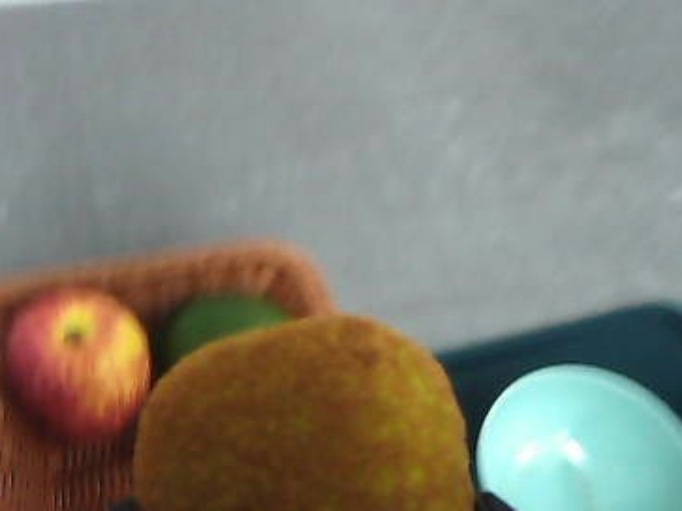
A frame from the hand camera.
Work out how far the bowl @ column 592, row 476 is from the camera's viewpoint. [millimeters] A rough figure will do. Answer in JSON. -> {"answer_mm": 501}
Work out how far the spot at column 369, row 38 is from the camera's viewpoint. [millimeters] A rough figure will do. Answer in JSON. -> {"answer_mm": 688}
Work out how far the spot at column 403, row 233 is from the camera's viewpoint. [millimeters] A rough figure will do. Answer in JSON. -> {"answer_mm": 584}
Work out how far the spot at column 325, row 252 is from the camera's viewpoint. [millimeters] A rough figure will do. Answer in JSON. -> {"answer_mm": 563}
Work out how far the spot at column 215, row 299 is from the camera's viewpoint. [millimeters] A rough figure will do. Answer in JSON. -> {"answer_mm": 451}
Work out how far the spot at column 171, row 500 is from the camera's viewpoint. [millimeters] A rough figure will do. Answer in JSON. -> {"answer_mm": 108}
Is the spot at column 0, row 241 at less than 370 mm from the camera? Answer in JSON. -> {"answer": false}
